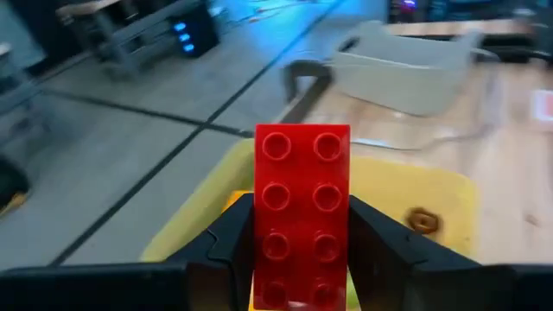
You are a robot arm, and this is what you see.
- Can you see whether the spot at (270,92) or the spot at (234,63) is farther from the camera?
[A] the spot at (270,92)
[B] the spot at (234,63)
- B
- distance camera the spot at (232,139)
[A] 0.43 m
[B] 2.00 m
[C] 0.93 m
[D] 4.29 m
- B
- Which of the spot at (282,48) and the spot at (248,105) is at the greater distance from the camera?
[A] the spot at (248,105)
[B] the spot at (282,48)
- B
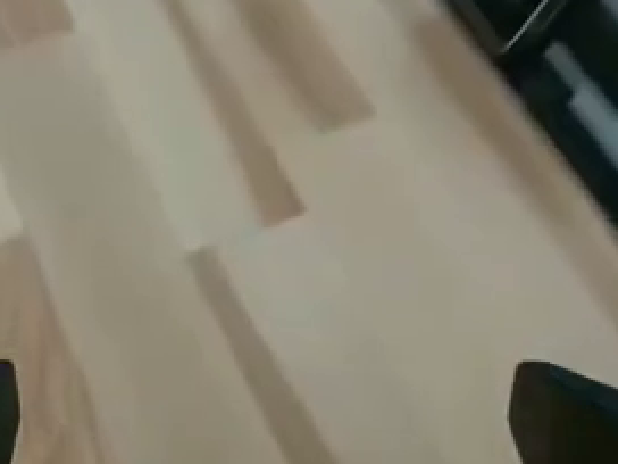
- Can you see whether the spot at (335,153) or the spot at (394,408) is farther from the camera?
[A] the spot at (335,153)
[B] the spot at (394,408)
- A
- distance camera the spot at (298,87)
[A] 0.71 m
[B] 0.27 m
[C] 0.44 m
[D] 1.14 m
- B
- Which of the spot at (591,212) and the spot at (573,419) is at the greater distance from the camera?
[A] the spot at (573,419)
[B] the spot at (591,212)
- B
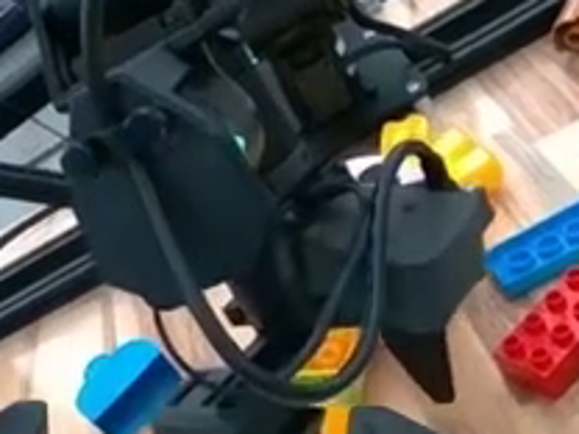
- Can you see whether the spot at (293,407) or the spot at (577,98) is farther from the camera?
[A] the spot at (577,98)
[B] the spot at (293,407)
- A
- distance camera the spot at (271,179)
[A] 0.35 m
[B] 0.21 m
- A
- Which of the spot at (90,429) and the spot at (162,29) is at the greater distance from the camera?
[A] the spot at (90,429)
[B] the spot at (162,29)
- A
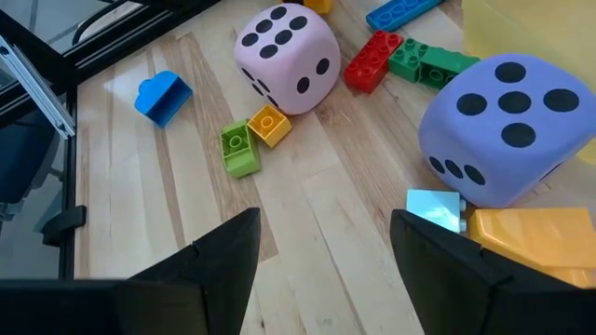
- Can you see whether the spot at (179,130) or the spot at (534,95) is farther from the camera?
[A] the spot at (179,130)
[B] the spot at (534,95)
- A
- distance camera the spot at (326,259)
[A] 0.48 m
[B] 0.26 m
- B
- Which of the spot at (290,201) and the spot at (114,226) is at the greater distance from the camera?
[A] the spot at (114,226)
[B] the spot at (290,201)
- A
